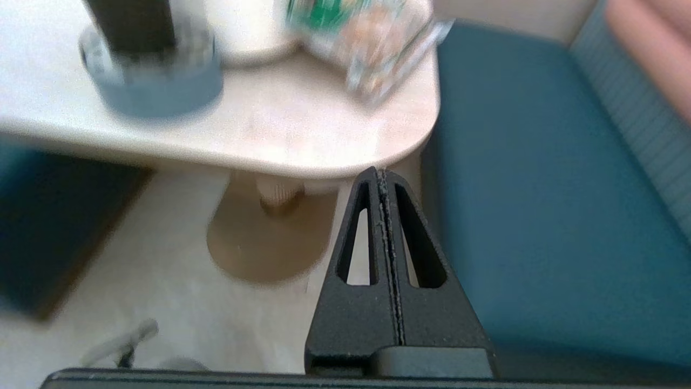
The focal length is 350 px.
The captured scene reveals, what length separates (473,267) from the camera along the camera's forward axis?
608 mm

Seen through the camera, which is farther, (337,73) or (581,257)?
(581,257)

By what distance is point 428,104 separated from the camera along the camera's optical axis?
38.0cm

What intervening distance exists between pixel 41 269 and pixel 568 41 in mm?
1685

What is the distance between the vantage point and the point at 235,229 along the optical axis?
3.480 feet

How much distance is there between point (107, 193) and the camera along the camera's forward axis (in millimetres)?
932

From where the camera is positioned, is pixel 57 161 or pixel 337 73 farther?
pixel 57 161

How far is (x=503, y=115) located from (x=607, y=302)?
496 millimetres

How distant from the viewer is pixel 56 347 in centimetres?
82.2

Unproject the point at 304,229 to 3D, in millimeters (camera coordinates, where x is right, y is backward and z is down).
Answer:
(-135, -1069, 110)

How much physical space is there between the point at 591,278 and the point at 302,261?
690 millimetres

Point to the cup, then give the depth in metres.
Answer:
(160, 92), 0.297 metres

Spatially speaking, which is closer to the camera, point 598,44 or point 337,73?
point 337,73

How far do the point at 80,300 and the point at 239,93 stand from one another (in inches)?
34.66

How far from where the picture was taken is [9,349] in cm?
81.3

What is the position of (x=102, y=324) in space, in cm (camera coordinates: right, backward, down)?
(-62.3, -86.2, 33.1)

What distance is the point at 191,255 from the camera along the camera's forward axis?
39.52 inches

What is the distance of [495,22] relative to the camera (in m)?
1.222
